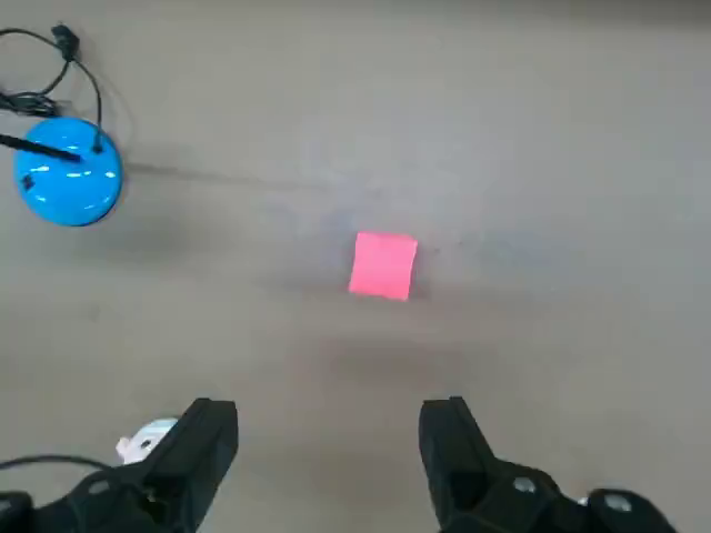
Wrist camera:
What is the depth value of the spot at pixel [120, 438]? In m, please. roughly 0.59 m
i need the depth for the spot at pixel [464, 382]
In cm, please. roughly 56 cm
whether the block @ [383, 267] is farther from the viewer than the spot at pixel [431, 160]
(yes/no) no
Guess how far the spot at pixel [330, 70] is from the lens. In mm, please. roughly 526 mm
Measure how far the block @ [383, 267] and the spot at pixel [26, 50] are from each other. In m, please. roughly 0.54 m
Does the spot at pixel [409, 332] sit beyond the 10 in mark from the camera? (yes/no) yes
